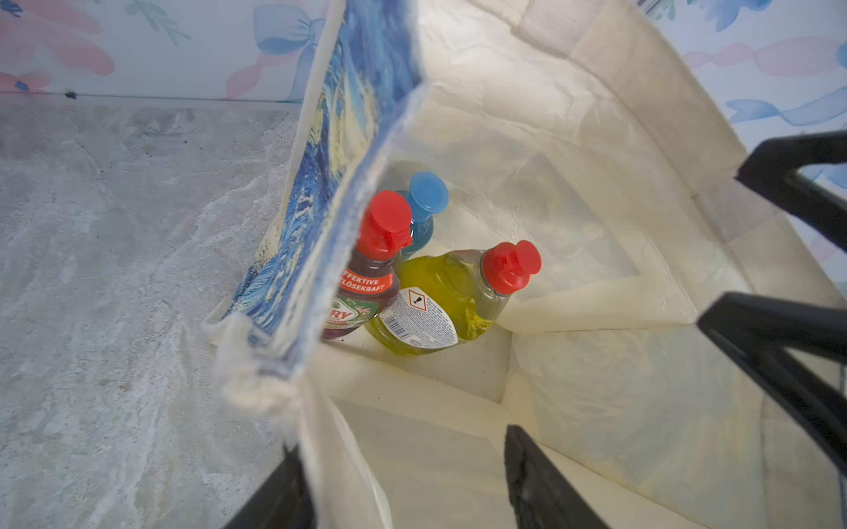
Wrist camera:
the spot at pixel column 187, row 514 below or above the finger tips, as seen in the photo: Below.
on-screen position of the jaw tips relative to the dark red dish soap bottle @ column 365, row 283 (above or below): Below.
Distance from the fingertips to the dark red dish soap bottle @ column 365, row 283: 8.7 cm.
